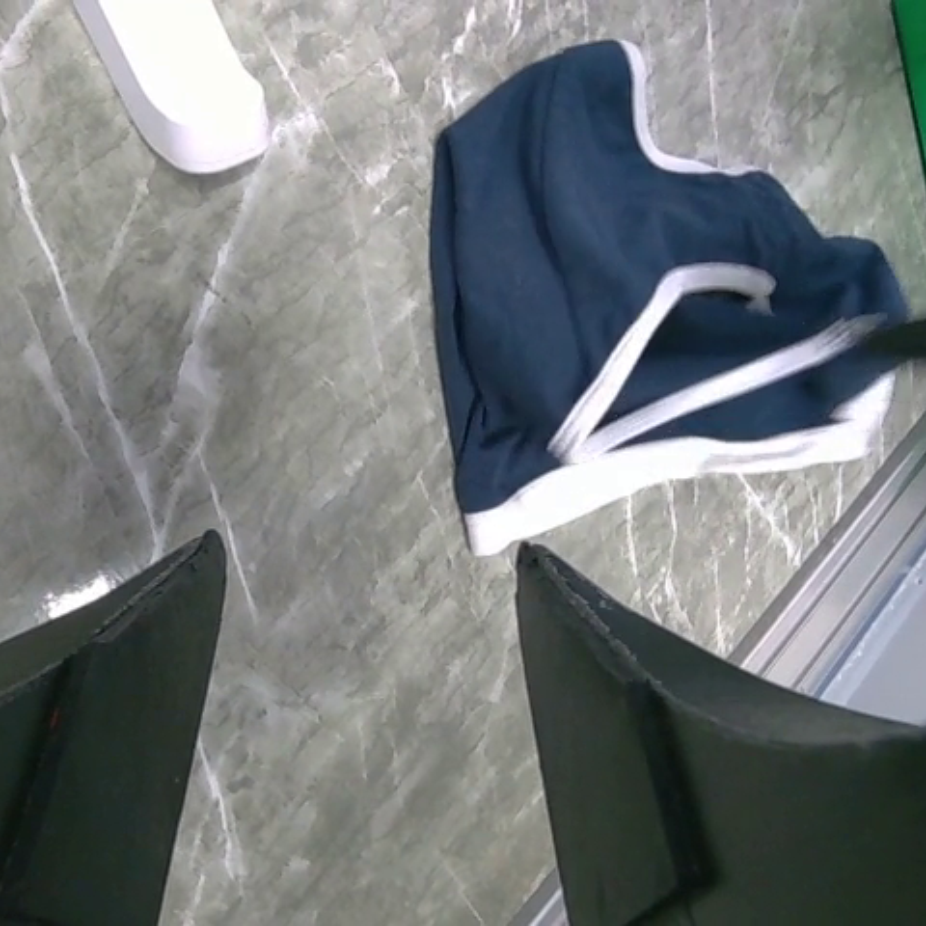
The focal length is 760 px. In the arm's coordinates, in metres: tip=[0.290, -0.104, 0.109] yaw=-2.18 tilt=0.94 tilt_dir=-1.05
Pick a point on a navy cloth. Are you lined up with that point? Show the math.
Navy cloth: pixel (562, 226)
Spot straight below the gripper: (219, 505)
Gap right in the image ≈ 0.111 m
Gap up in the image ≈ 0.094 m
Image right, in the arm's axes = (cos(yaw), sin(yaw)) = (cos(-2.18), sin(-2.18)) = (-0.572, -0.820)
Image up, in the arm's axes = (-sin(yaw), cos(yaw)) = (0.820, -0.572)
Move = gap right × image right + gap up × image up = 0.111 × (-0.572, -0.820) + 0.094 × (0.820, -0.572) = (0.014, -0.145) m
Target = tip + move = (0.290, -0.104) + (0.014, -0.145) = (0.304, -0.249) m
Distance to move = √(0.014² + (-0.145)²) = 0.146 m
Lined up (within 0.02 m)? 0.146 ≥ 0.02, so no
